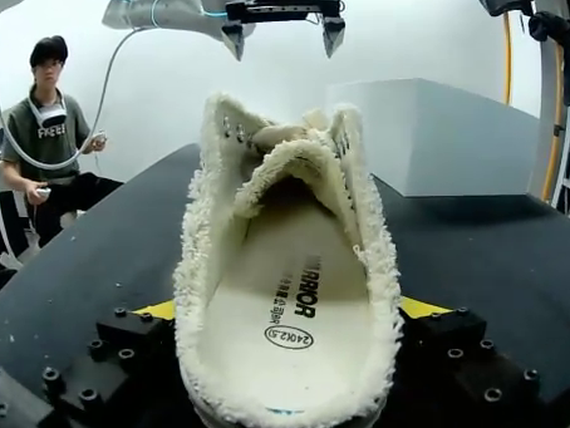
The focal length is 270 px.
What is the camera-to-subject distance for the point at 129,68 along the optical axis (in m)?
1.255

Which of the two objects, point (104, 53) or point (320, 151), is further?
point (104, 53)

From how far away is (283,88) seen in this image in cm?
136.5

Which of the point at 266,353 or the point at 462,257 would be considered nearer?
the point at 266,353

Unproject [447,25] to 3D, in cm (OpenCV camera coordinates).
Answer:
(100.8, -117.2, 109.8)

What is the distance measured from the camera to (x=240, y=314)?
0.317 ft

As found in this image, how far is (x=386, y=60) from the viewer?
1.259 metres

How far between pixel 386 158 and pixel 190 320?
328 millimetres

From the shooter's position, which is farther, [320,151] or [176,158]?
[176,158]

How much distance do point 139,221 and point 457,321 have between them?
0.246 metres

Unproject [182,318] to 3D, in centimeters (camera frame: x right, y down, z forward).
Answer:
(-2.9, 3.0, 6.7)

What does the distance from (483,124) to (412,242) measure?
0.219 metres

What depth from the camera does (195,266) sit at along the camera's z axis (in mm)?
81

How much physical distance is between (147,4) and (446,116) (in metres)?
0.634

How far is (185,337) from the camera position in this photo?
0.204 feet

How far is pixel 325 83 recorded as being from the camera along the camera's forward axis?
1346 mm

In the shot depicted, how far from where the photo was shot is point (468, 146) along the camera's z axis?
10.61 inches

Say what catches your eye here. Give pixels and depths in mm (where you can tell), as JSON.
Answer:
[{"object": "raised tongue", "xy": [281, 176]}, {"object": "shoe", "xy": [289, 285], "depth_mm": 116}]
